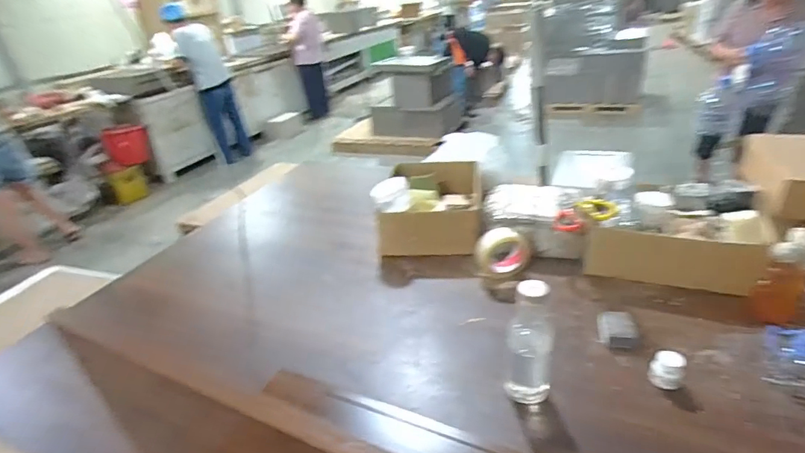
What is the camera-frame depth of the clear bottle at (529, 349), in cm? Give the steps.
Edges: (535, 279), (524, 404)
Real size parallel to the image plane ≈ 19.1 cm
Apparent size = √((535 - 524)² + (404 - 279)²) = 125 px
Focal length ≈ 440 px
Depth = focal length × real size / apparent size = 440 × 19.1 / 125 = 67.2 cm
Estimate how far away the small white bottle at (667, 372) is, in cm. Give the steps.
Edges: (667, 350), (667, 390)
Real size parallel to the image plane ≈ 6.5 cm
Apparent size = 390 - 350 = 40 px
Depth = focal length × real size / apparent size = 440 × 6.5 / 40 = 71.5 cm
